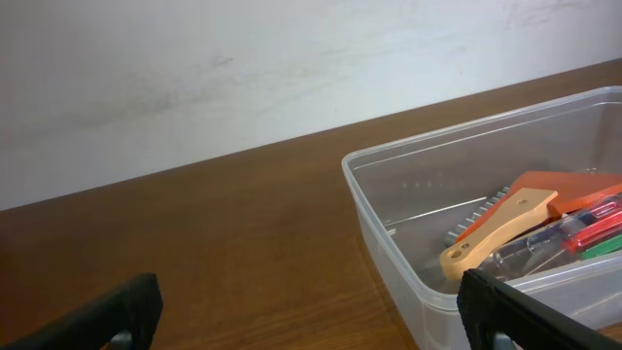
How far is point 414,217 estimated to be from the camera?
0.365 metres

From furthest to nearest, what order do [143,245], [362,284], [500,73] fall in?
[500,73]
[143,245]
[362,284]

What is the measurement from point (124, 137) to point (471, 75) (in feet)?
2.255

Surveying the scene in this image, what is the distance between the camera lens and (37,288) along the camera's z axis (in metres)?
0.388

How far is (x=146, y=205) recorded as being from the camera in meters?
0.512

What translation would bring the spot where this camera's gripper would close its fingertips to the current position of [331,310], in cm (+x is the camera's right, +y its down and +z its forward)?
(1.9, 8.8, 18.9)

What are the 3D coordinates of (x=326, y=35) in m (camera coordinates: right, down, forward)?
(0.025, -0.249, 0.559)

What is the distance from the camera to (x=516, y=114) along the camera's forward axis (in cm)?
32.8

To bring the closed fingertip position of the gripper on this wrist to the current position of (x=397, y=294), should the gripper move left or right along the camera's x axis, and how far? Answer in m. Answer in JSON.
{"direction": "right", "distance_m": 0.071}

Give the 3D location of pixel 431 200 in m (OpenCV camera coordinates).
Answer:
(0.137, 0.028, 0.360)

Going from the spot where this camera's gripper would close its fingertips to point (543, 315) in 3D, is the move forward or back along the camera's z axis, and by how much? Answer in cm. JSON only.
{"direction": "back", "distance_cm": 3.1}

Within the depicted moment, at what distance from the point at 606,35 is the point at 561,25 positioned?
11.7cm

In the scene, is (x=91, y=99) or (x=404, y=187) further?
(x=91, y=99)

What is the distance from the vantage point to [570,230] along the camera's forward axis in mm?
268

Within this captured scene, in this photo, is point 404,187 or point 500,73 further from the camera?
point 500,73

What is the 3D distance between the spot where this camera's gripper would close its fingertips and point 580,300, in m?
0.202

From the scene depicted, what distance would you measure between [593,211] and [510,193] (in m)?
0.068

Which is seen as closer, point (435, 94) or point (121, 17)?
point (121, 17)

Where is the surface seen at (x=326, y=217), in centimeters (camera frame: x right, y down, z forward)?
(1.8, 5.2, 40.0)

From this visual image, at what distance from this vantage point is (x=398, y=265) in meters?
0.196

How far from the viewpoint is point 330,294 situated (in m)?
0.299

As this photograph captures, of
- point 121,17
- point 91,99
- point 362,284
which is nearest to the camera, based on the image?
point 362,284

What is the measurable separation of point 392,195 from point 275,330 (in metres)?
0.178

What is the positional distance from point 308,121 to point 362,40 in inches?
6.99

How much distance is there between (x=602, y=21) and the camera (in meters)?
0.633

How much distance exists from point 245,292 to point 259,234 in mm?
86

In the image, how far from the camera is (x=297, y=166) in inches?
20.86
